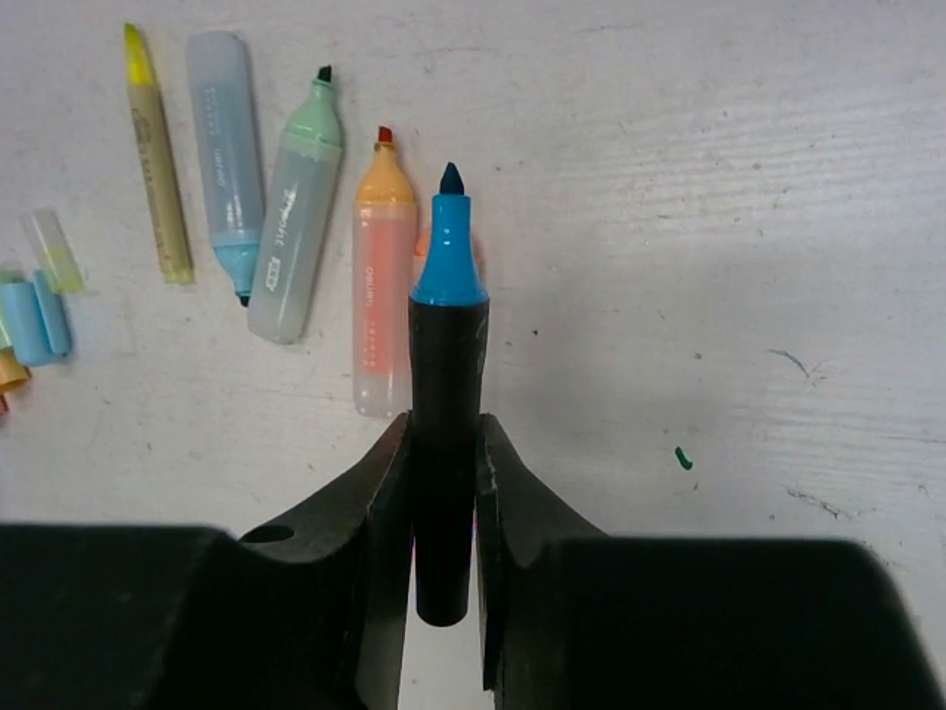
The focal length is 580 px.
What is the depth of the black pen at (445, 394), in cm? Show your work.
Real size ~ 1.4 cm
Edges: (413, 394), (479, 394)
Size in the image = 479 - 413 = 66 px
Distance = focal length * real size / size in the image = 580 * 1.4 / 66 = 12.3 cm
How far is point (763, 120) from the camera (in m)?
0.17
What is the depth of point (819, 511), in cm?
17.8
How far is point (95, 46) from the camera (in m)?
0.25
